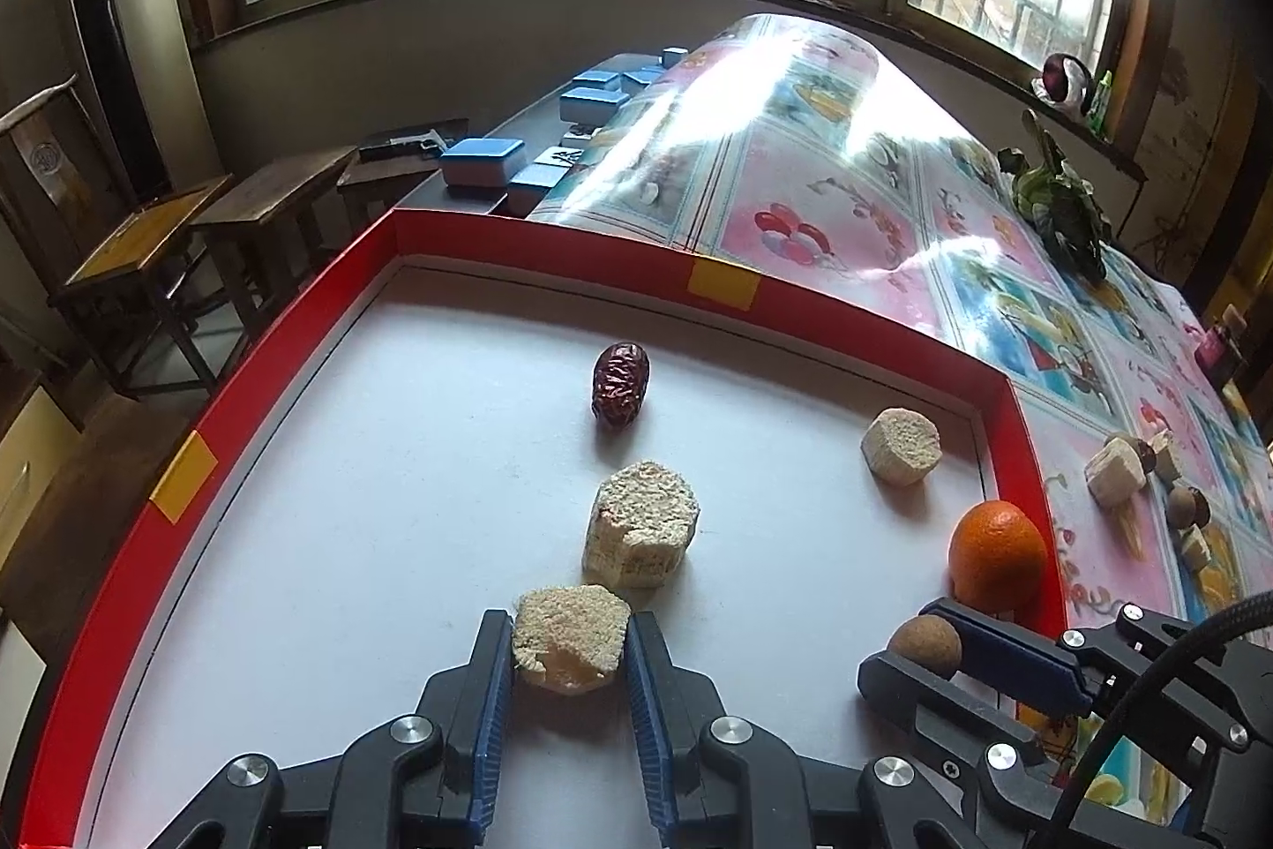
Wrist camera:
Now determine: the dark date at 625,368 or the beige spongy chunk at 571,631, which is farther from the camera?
That would be the dark date.

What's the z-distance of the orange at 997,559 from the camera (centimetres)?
About 12.0 centimetres from the camera.

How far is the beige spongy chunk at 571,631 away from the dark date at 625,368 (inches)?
Best guess: 3.2 inches.

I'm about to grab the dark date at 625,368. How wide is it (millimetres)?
Something like 16 millimetres.

